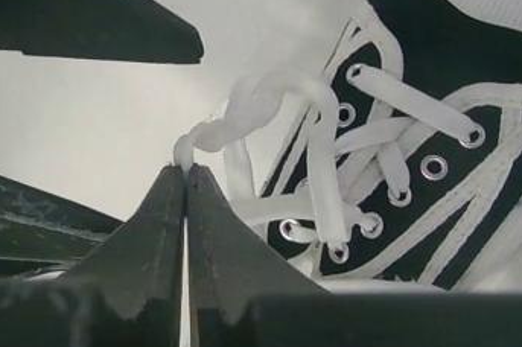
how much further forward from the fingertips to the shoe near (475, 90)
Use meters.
About 0.045 m, forward only.
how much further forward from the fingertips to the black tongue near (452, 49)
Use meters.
About 0.061 m, forward only.
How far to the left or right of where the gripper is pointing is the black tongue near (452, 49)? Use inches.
Maybe 3.5 in to the right.
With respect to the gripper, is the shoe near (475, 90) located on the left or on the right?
For the shoe near (475, 90), it's right.
